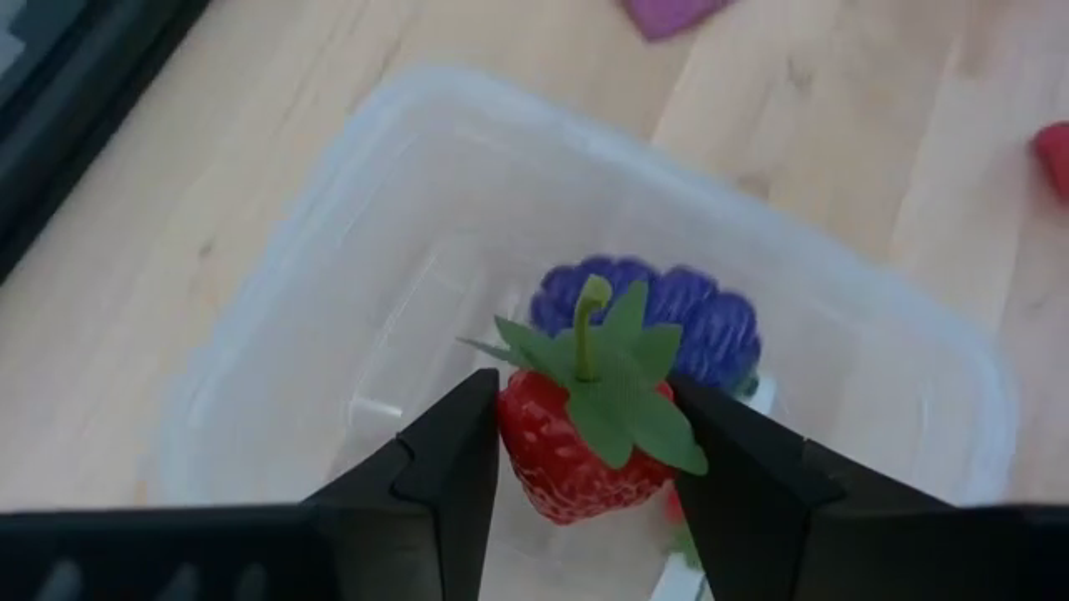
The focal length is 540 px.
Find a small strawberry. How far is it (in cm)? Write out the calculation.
Position in the image: (592, 423)
Opposite edges: (500, 432), (669, 370)
Span in the image = √((669 - 500)² + (432 - 370)²) = 180 px
Physical span ≈ 2.9 cm
Depth = focal length · physical span / span in the image = 540 · 2.9 / 180 = 8.7 cm
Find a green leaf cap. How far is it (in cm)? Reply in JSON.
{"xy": [607, 361], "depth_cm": 8.6}
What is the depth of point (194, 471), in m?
0.152
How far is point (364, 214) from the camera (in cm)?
17.1
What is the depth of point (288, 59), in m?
0.179
